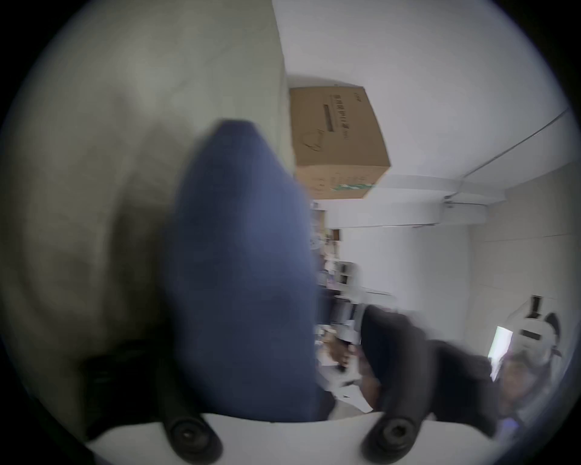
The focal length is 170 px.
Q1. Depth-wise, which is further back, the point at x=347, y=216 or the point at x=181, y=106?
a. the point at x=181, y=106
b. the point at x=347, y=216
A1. b.

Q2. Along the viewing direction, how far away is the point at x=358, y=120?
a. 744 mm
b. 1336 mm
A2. a.

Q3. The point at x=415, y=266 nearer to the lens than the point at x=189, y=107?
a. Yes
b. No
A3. b.

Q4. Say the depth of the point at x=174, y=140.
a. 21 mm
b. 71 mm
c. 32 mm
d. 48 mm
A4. b.

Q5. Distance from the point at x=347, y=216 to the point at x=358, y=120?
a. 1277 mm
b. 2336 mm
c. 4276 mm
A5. b.

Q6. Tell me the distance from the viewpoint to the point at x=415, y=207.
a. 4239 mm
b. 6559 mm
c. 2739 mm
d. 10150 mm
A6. c.

